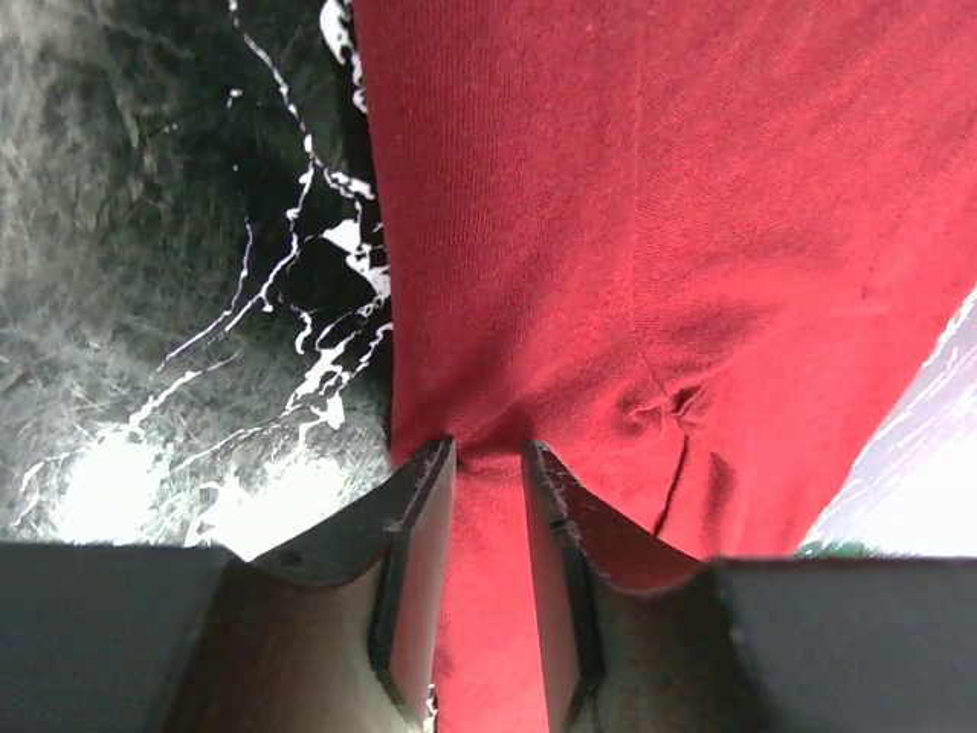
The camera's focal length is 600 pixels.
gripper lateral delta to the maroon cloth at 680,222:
right: 0.047 m
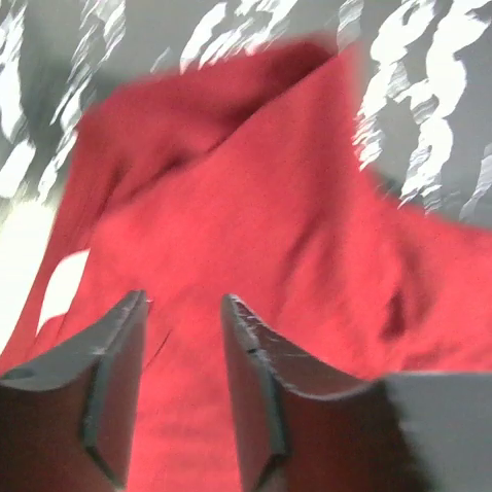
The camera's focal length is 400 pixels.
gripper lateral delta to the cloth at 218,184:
right: 0.018 m
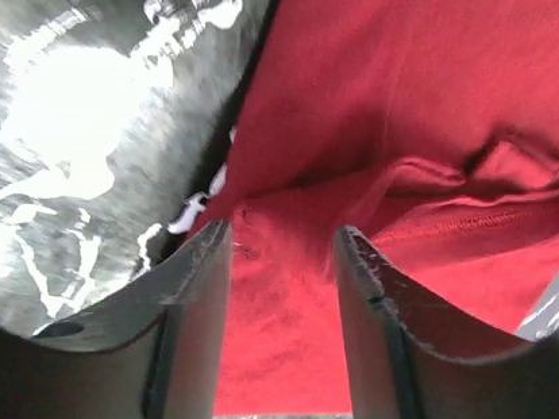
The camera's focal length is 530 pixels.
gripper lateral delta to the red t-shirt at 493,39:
right: 0.080 m
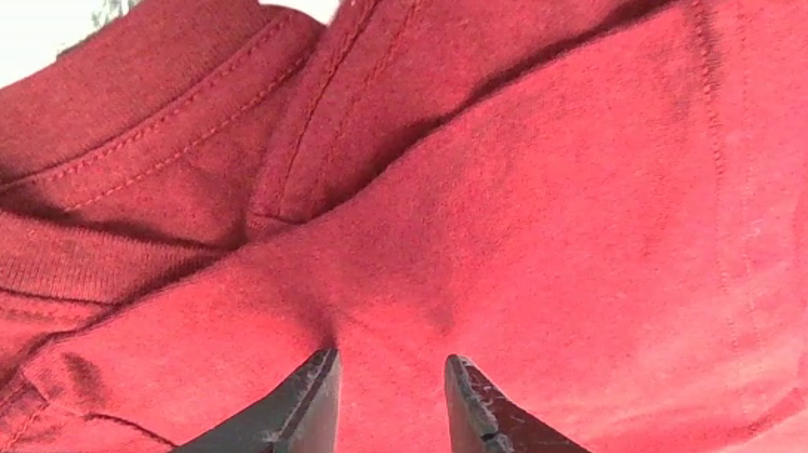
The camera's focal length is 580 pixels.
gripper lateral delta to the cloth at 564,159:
right: 0.040 m
